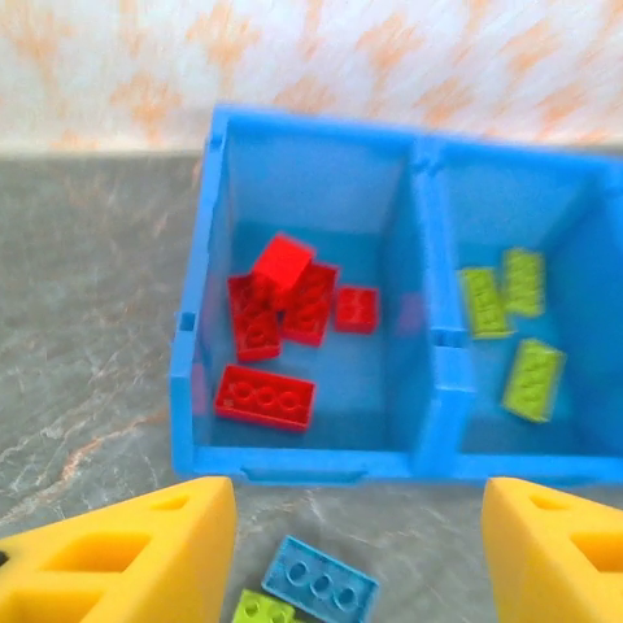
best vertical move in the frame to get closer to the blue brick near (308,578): down
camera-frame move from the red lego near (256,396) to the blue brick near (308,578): 39mm to the right, 102mm down and 44mm back
